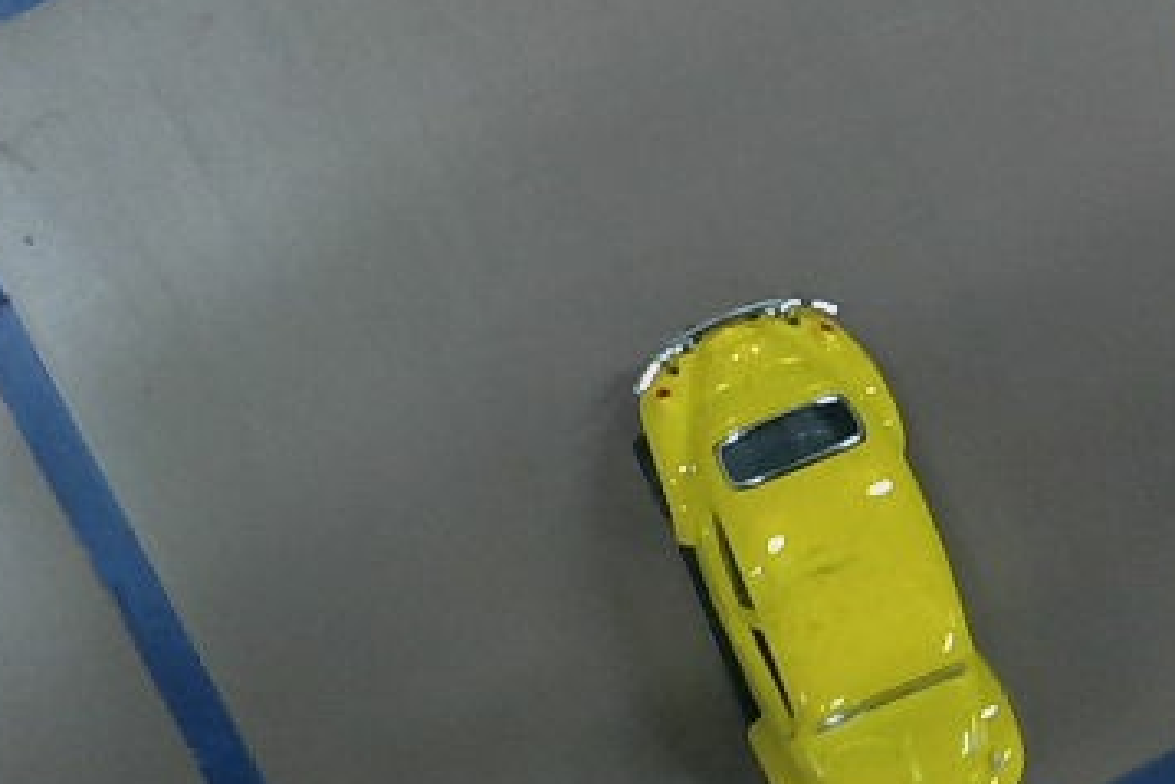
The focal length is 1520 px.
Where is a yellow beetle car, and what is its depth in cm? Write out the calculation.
Location: (772, 451)
Edges: (714, 624), (937, 537)
Apparent size = √((937 − 714)² + (624 − 537)²) = 239 px
True size ≈ 4.3 cm
Depth = focal length × true size / apparent size = 1520 × 4.3 / 239 = 27.3 cm
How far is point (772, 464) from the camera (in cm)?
26.5
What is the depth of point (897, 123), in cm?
29.0
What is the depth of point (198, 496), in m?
0.289
